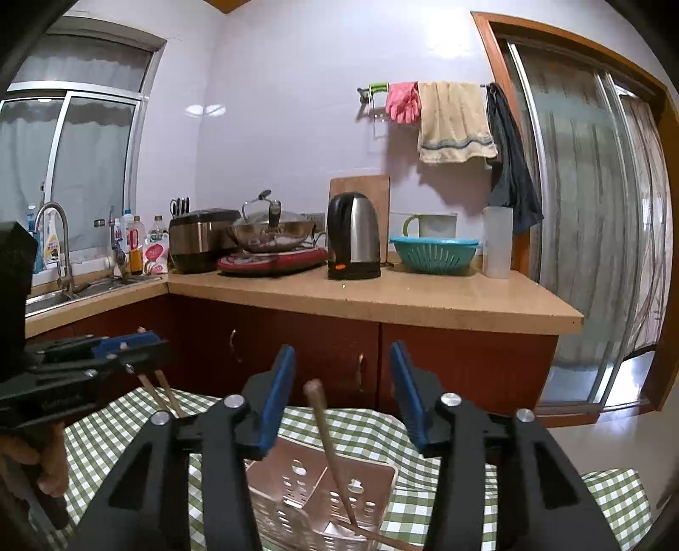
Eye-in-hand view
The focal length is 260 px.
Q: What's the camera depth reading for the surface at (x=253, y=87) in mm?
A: 1108 mm.
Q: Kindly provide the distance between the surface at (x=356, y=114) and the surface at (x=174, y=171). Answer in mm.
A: 1095 mm.
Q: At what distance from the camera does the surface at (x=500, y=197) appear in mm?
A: 743 mm.
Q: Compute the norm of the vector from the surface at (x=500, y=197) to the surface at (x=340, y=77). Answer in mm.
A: 897 mm.
